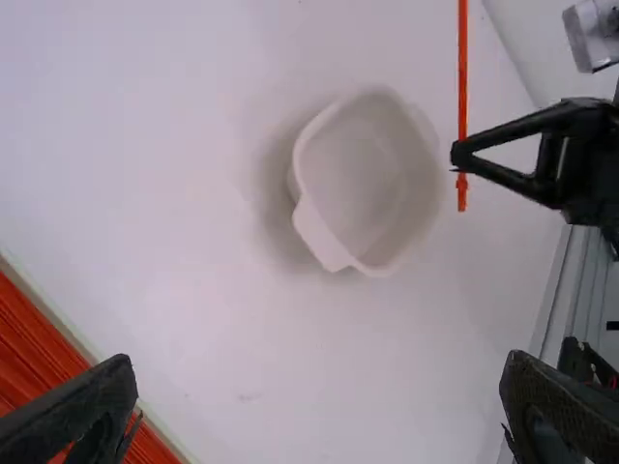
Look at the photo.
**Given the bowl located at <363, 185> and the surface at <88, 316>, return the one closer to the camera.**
surface at <88, 316>

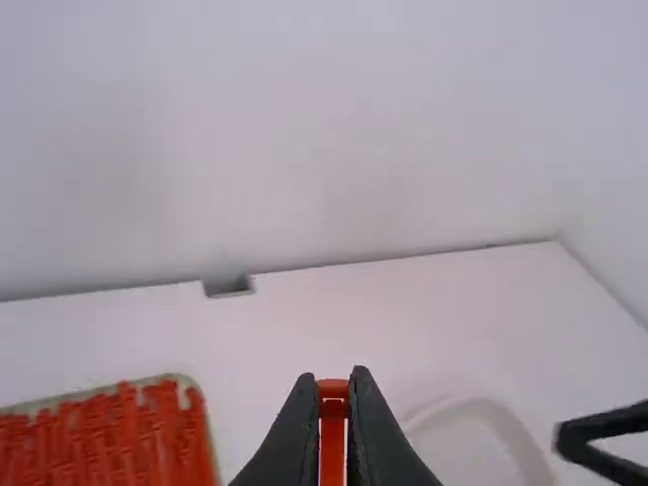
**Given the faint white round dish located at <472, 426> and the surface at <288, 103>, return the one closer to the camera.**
surface at <288, 103>

